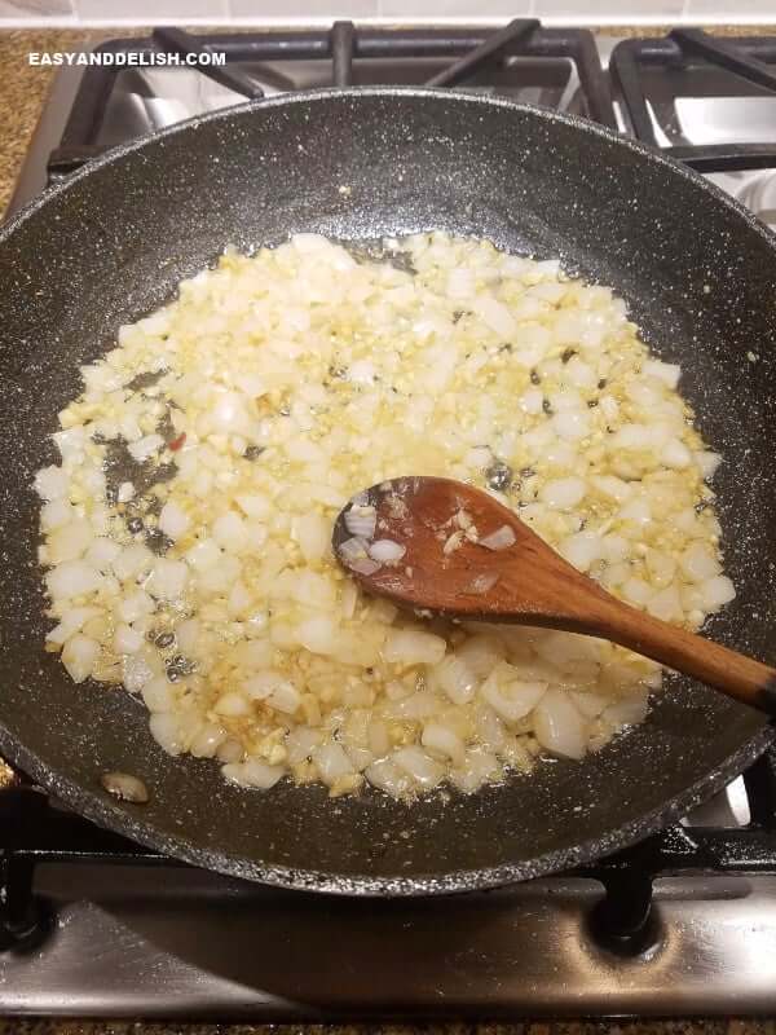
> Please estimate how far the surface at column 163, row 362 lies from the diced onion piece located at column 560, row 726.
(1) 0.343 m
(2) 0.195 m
(2)
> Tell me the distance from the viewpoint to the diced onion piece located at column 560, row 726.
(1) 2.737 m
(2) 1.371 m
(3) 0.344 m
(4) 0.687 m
(3)
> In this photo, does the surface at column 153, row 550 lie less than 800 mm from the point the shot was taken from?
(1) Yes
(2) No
(1)
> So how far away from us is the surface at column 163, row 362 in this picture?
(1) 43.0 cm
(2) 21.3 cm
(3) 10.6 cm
(1)
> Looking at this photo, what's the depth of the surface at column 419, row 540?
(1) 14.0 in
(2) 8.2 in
(1)
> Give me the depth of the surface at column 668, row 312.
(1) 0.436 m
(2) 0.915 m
(1)
